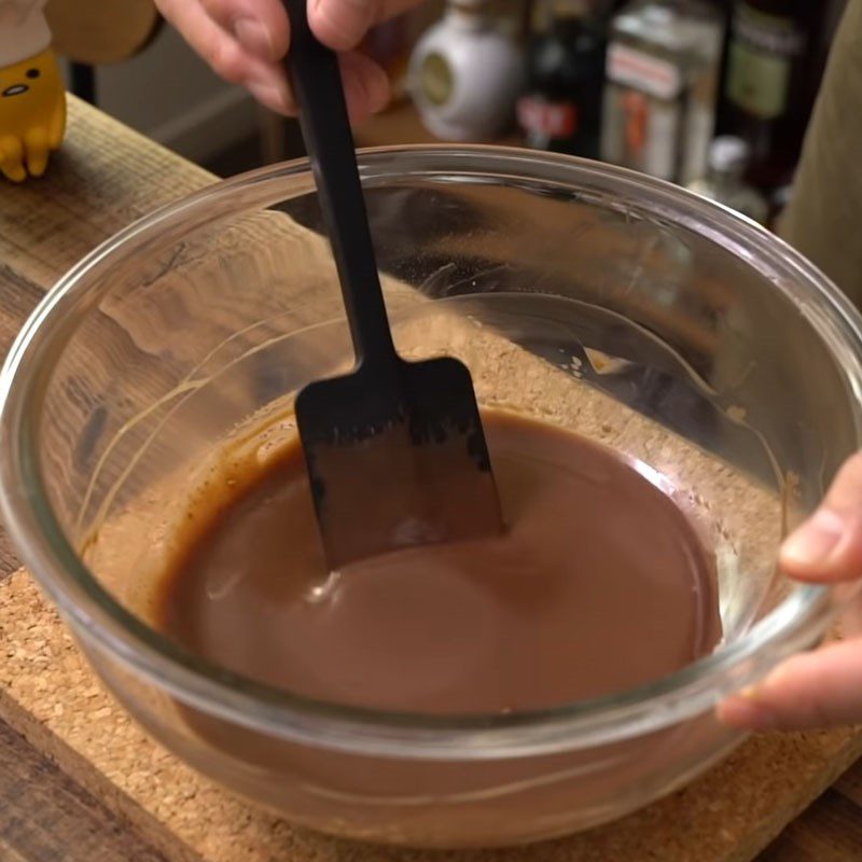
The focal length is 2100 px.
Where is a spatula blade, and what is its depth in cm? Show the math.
Pixel: (398, 459)
Endpoints: (322, 381), (471, 537)
Size in pixels = √((471 - 322)² + (537 - 381)²) = 216 px
Physical size ≈ 5.4 cm
Distance = focal length × physical size / size in pixels = 2100 × 5.4 / 216 = 52.5 cm
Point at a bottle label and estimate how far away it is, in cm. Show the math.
Pixel: (643, 72)
Endpoints: (608, 56), (681, 89)
Size in pixels = √((681 - 608)² + (89 - 56)²) = 80 px
Physical size ≈ 4.0 cm
Distance = focal length × physical size / size in pixels = 2100 × 4.0 / 80 = 105.0 cm
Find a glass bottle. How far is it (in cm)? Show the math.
Pixel: (732, 179)
Endpoints: (712, 141), (759, 223)
Size in pixels = √((759 - 712)² + (223 - 141)²) = 95 px
Physical size ≈ 4.7 cm
Distance = focal length × physical size / size in pixels = 2100 × 4.7 / 95 = 103.9 cm
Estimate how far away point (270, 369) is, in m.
0.581
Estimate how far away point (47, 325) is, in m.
0.505
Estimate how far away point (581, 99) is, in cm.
112.7
